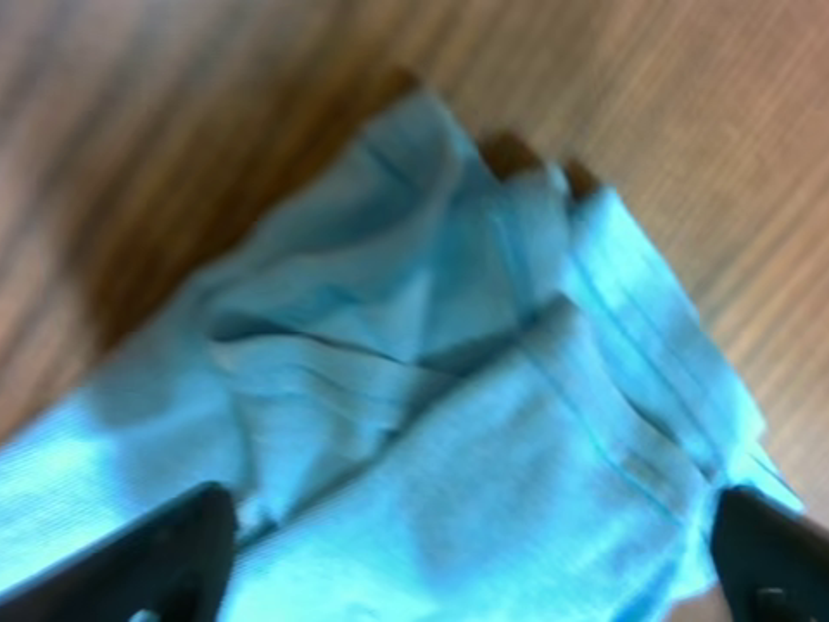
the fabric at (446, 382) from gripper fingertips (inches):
1.5
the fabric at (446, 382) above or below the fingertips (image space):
above
